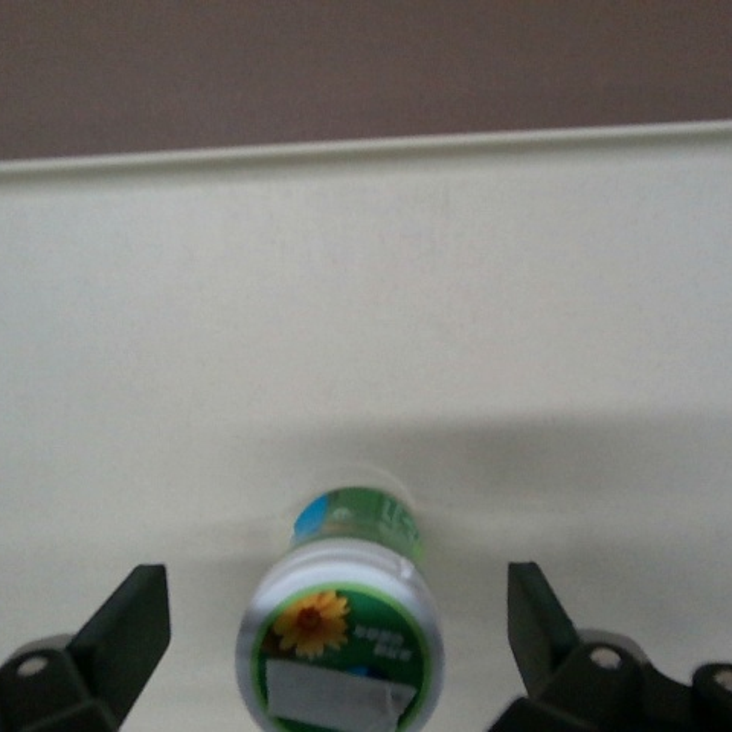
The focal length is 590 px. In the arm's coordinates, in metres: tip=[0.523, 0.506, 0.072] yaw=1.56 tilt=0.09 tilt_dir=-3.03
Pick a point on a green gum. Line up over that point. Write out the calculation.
Green gum: at (340, 618)
Spot straight below the gripper: (340, 568)
Error right in the image ≈ 0.000 m
Error up in the image ≈ -0.011 m
Image right, in the arm's axes = (cos(yaw), sin(yaw)) = (cos(1.56), sin(1.56)) = (0.011, 1.000)
Image up, in the arm's axes = (-sin(yaw), cos(yaw)) = (-1.000, 0.011)
Move = error right × image right + error up × image up = 0.000 × (0.011, 1.000) + (-0.011) × (-1.000, 0.011) = (0.011, 0.000) m
Target = tip + move = (0.523, 0.506) + (0.011, 0.000) = (0.534, 0.506) m
Length of the move = √(0.011² + 0.000²) = 0.011 m
Lined up to begin with (within 0.02 m)? 0.011 < 0.02, so yes
